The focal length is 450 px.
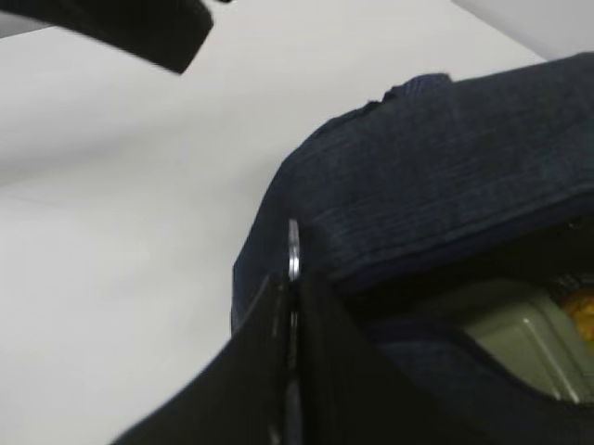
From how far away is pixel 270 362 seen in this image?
77 millimetres

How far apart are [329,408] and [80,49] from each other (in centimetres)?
58.7

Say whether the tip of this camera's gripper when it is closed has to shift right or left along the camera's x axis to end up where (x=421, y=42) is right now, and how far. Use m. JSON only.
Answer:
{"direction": "right", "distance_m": 0.147}

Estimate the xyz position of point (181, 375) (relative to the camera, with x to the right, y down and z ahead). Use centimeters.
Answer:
(-7.3, 10.6, 28.5)

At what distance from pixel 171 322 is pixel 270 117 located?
228mm

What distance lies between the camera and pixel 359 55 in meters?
0.529

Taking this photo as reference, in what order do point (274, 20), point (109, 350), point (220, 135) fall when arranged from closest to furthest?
point (109, 350) → point (220, 135) → point (274, 20)

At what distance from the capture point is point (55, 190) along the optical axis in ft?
1.281

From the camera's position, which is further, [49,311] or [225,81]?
[225,81]

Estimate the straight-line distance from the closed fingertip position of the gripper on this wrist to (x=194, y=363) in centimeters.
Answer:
19.6

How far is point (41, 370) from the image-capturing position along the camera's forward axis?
0.288 m

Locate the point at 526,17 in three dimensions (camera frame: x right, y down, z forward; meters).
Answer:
(0.260, -0.216, 0.525)

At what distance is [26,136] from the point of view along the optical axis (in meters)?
0.437

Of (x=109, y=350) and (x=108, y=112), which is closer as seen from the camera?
(x=109, y=350)

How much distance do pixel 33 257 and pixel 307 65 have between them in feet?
1.096

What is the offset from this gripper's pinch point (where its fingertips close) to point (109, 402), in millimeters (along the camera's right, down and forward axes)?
(-113, 93, 154)

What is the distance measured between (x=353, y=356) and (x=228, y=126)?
0.389 meters

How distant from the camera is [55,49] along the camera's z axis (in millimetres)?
544

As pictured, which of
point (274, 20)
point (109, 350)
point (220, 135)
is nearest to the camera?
point (109, 350)

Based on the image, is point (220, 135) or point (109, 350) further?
point (220, 135)

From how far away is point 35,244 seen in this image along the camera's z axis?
1.156 ft

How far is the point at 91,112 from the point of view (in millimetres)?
461

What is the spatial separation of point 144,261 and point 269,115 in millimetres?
195

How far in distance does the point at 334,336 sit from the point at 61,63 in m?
0.550

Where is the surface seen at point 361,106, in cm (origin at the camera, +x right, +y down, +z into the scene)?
(6.4, -10.2, 46.4)

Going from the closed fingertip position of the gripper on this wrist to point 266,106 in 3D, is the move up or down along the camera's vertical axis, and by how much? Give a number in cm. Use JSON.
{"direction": "up", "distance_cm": 12.7}

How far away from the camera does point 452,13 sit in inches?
23.33
